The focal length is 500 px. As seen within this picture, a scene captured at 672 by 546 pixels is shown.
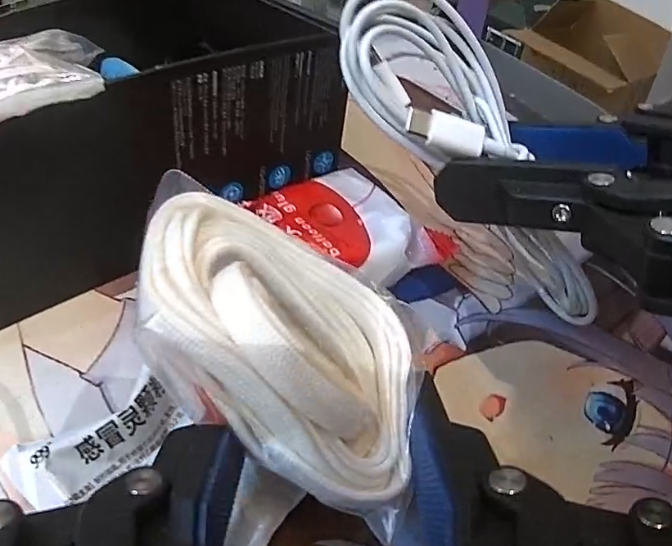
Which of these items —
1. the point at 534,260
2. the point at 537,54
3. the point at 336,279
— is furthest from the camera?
the point at 537,54

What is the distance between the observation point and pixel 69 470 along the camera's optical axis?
107 mm

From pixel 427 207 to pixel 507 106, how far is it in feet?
0.48

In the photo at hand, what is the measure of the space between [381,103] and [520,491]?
10.6 cm

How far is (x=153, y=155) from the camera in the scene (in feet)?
0.48

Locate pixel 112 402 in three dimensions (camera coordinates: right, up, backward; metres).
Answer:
(-0.066, -0.039, -0.136)

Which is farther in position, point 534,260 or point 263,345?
point 534,260

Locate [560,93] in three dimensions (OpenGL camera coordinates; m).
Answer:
(0.181, 0.142, -0.357)

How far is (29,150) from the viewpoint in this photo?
0.12 metres

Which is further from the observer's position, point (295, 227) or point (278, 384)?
point (295, 227)

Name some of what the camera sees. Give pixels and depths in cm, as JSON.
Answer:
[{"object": "red packet", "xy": [331, 236], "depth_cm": 16.4}]

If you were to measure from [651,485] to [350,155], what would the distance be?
0.20 metres

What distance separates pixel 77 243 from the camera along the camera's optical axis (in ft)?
0.48

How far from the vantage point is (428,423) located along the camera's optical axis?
96 millimetres

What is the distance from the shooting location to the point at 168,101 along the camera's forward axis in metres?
0.14

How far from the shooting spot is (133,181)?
0.485ft

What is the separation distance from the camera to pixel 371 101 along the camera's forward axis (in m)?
0.14

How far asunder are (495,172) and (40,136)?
125mm
